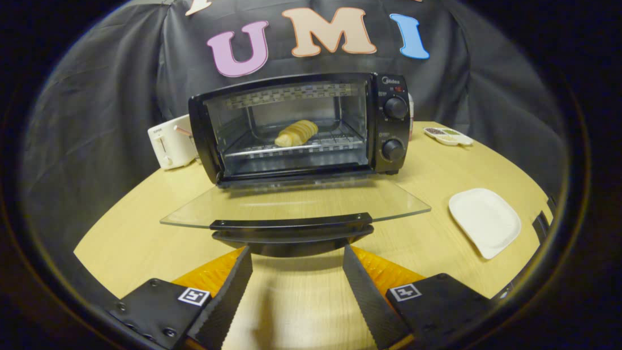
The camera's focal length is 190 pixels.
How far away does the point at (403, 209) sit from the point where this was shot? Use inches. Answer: 9.7 inches
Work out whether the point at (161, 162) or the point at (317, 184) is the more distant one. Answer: the point at (161, 162)
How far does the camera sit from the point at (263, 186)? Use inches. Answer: 12.8 inches
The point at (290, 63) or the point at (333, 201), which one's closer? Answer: the point at (333, 201)
